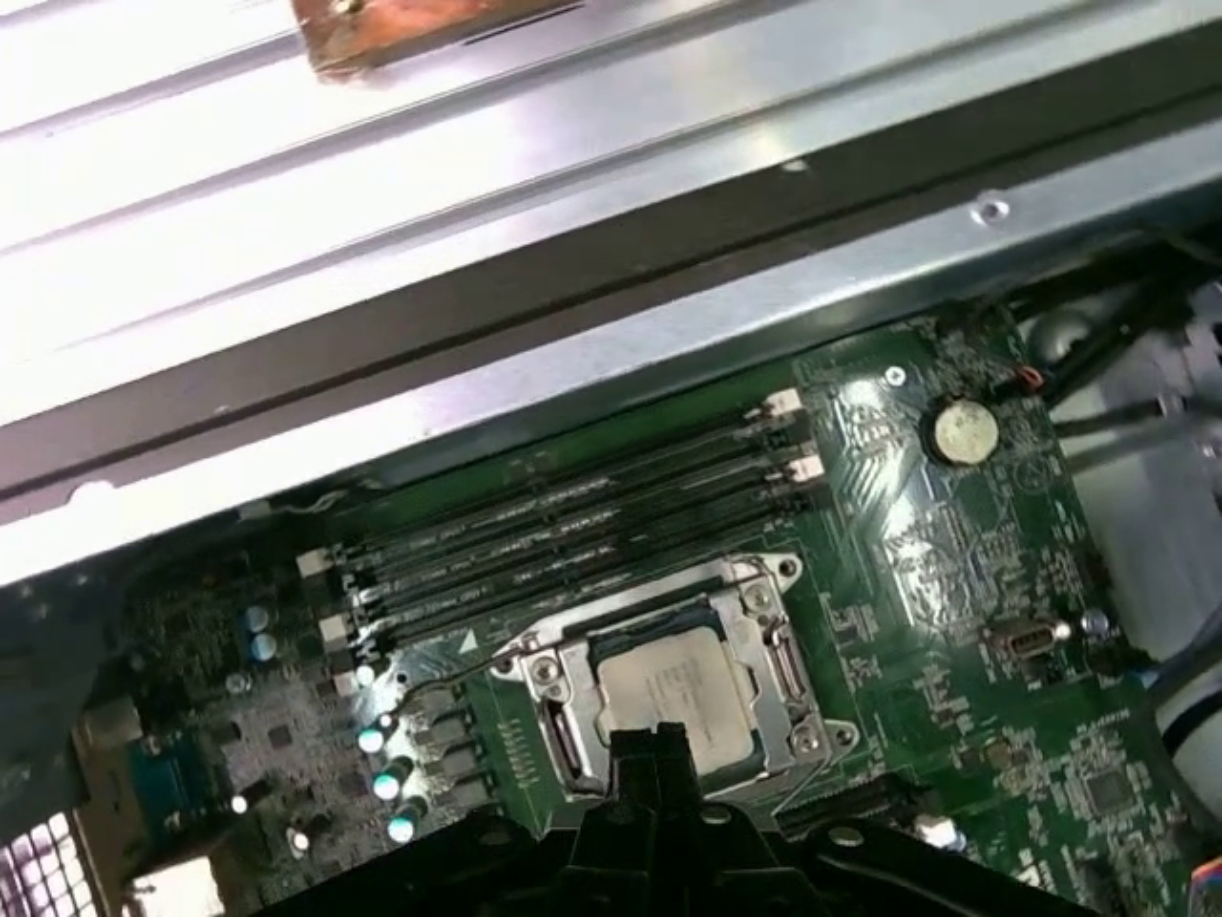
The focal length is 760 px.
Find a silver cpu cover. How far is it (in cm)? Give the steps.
Location: (690, 648)
Edges: (545, 736), (799, 653)
Apparent span = √((799 − 545)² + (736 − 653)²) = 267 px
Actual span ≈ 8.2 cm
Distance = focal length × actual span ÷ apparent span = 760 × 8.2 ÷ 267 = 23.3 cm
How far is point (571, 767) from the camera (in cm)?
23.3
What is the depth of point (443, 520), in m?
0.24
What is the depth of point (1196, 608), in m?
0.25
